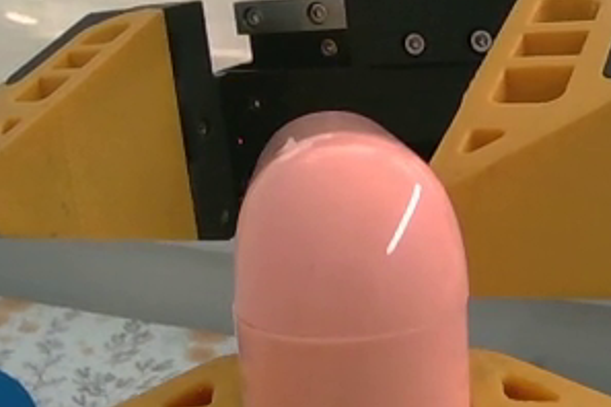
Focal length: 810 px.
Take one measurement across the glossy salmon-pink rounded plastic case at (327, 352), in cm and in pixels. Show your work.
Actual size ≈ 2.0 cm
Edge pixels: (240, 354), (468, 349)
Size in pixels = √((468 − 240)² + (354 − 349)²) = 228 px
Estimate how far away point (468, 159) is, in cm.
10.8
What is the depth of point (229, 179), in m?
0.217
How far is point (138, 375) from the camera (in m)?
0.674
